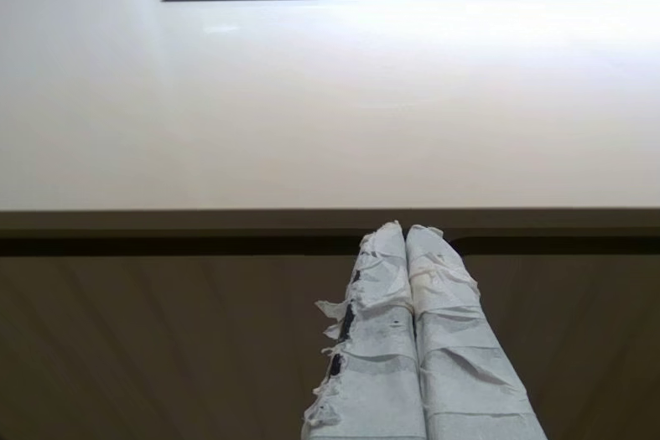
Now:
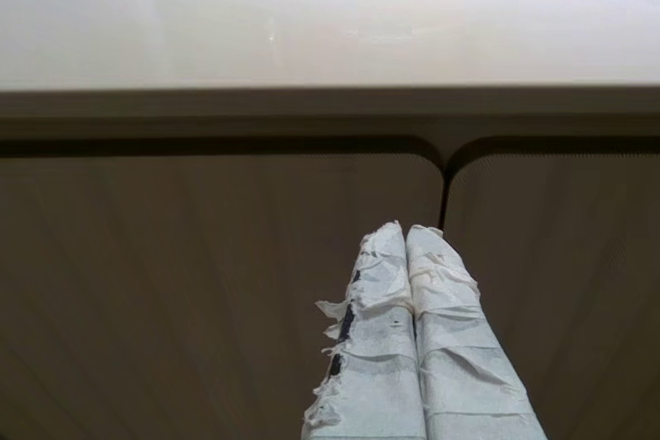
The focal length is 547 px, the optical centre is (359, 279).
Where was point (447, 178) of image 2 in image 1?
hidden
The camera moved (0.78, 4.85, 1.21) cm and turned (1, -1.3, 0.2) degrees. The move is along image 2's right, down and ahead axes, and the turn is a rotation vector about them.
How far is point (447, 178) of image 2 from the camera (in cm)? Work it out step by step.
Match in image 1: hidden, so can't triangulate
Depth by eye ≈ 22.8 cm
